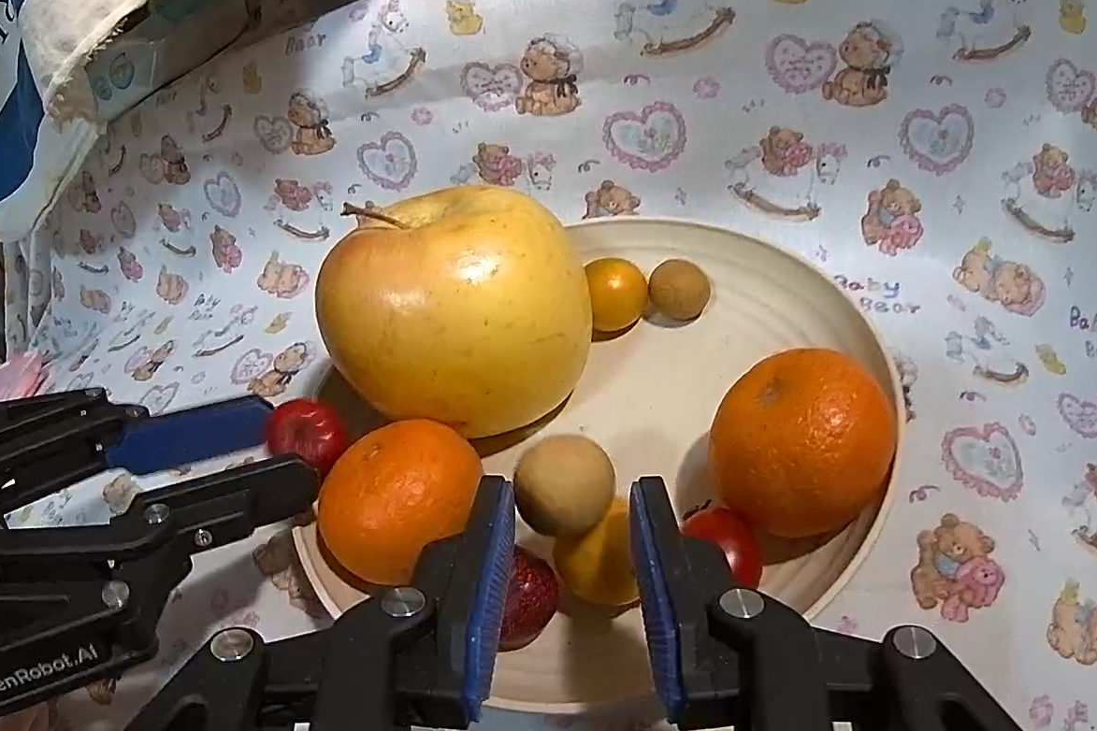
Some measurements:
If a printer prints this photo starting from its top edge, which of the large yellow apple near (455, 315) or the red fruit near (720, 525) gets printed first? Answer: the large yellow apple
Which should a helper touch first if told to work through the objects from right to left in this photo, the large yellow apple near (455, 315) or the red fruit near (720, 525)? Answer: the red fruit
If this image were projected onto a thin screen and watched from behind the screen, would the red fruit near (720, 525) appear to the left or right of the large yellow apple near (455, 315)? Answer: left
